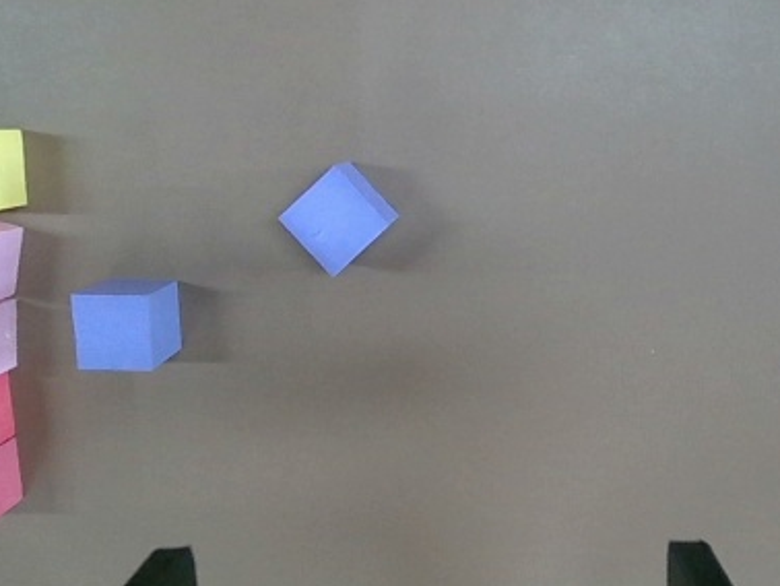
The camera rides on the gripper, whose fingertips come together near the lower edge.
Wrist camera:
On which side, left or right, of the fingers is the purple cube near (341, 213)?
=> Left, that's it.
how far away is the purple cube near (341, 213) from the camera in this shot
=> Depth: 591 millimetres.
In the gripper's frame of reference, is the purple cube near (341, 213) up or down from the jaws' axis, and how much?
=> Estimate: 50 millimetres up.
